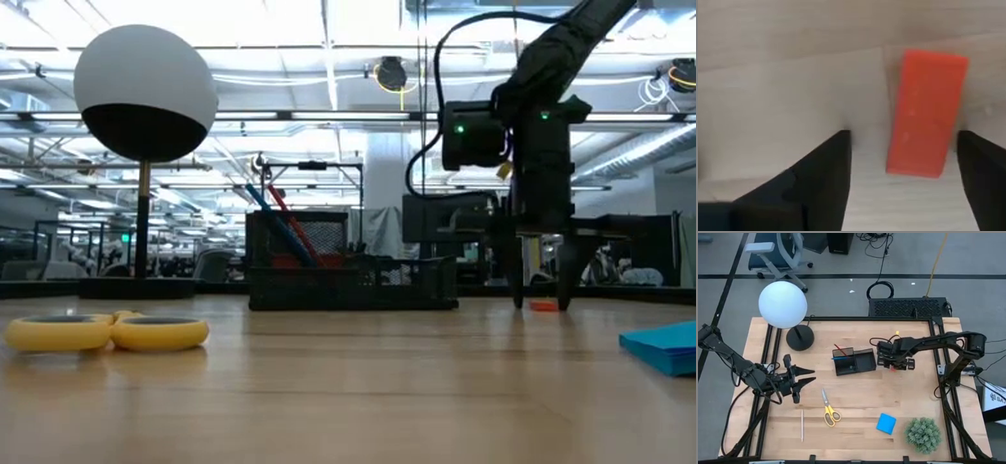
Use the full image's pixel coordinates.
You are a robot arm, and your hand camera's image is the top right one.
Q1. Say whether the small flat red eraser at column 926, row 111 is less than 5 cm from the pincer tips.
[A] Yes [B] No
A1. A

